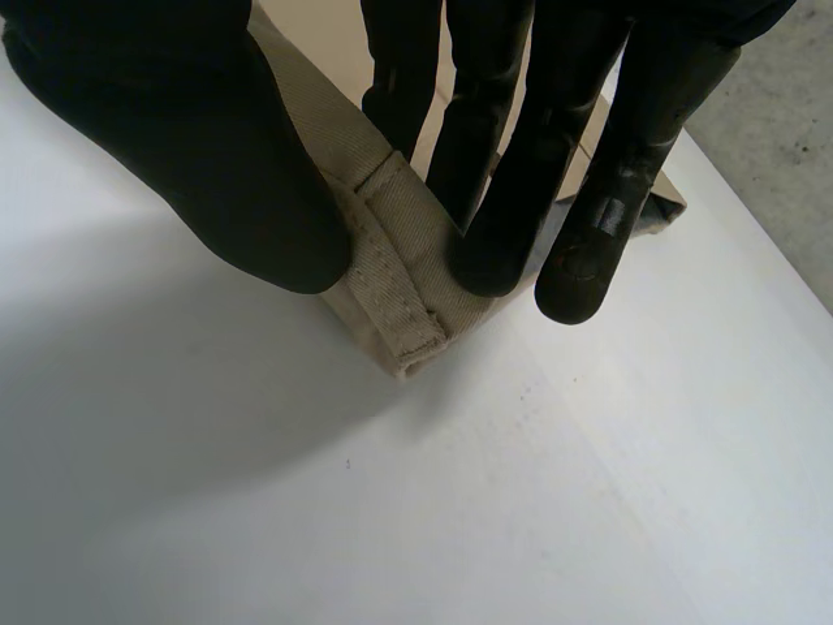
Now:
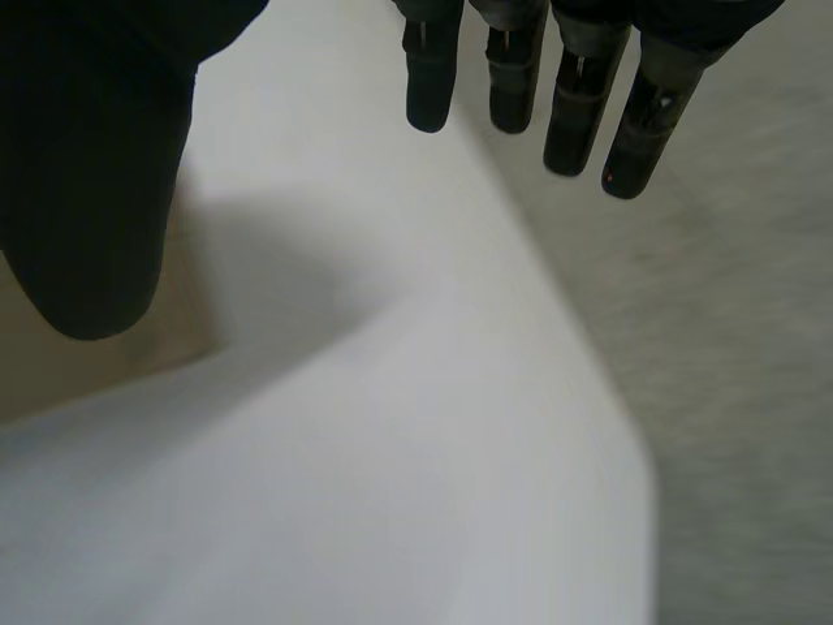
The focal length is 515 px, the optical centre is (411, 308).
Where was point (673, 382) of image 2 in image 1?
out of view
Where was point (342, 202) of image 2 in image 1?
[671, 252]
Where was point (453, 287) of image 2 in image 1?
[761, 324]
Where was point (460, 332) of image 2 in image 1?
[779, 366]
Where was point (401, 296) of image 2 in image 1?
[731, 331]
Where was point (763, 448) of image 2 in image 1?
out of view
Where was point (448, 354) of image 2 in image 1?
[777, 386]
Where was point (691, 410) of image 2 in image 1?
out of view
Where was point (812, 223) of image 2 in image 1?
out of view
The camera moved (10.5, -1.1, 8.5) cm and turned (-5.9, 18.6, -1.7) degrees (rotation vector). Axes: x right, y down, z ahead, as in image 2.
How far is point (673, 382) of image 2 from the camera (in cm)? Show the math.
In image 1: out of view, so can't triangulate
Depth ≈ 59.4 cm
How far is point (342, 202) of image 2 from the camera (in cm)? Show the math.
In image 1: (671, 252)
Lens distortion: small
Corrected for the turn = (671, 252) rotated by (5.9, -18.6, 1.7) degrees = (489, 210)
Disparity in x = 489 - 342 = 147 px
Pixels from centre = 489 - 411 = 78 px
Depth = (focal length × move right - pixels from centre × move ahead) / disparity = (515 × 10.5 - 78 × 8.5) / 147 = (5407.5 - 663) / 147 = 4744.5 / 147 = 32.3 cm
